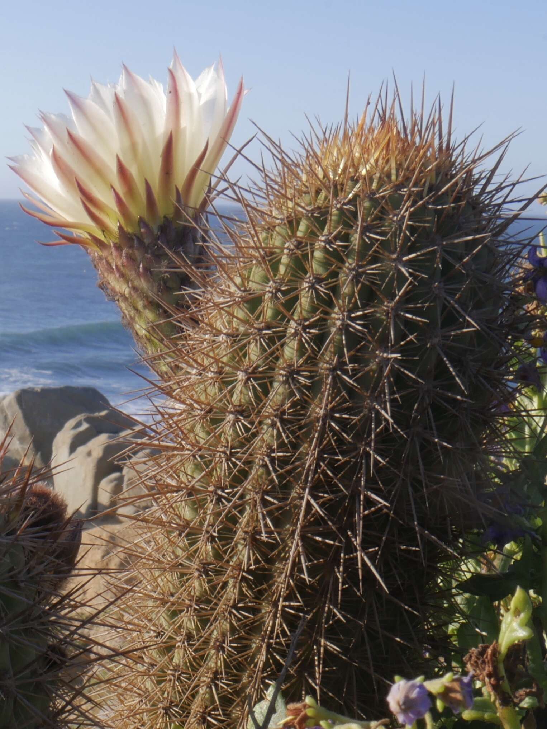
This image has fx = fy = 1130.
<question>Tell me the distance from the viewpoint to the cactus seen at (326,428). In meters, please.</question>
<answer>0.493 m.</answer>
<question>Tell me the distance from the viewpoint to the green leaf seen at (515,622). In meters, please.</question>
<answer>0.440 m.</answer>
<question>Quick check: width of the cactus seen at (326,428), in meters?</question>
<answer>0.156 m.</answer>
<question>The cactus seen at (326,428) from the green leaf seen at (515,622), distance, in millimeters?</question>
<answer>115 mm.</answer>
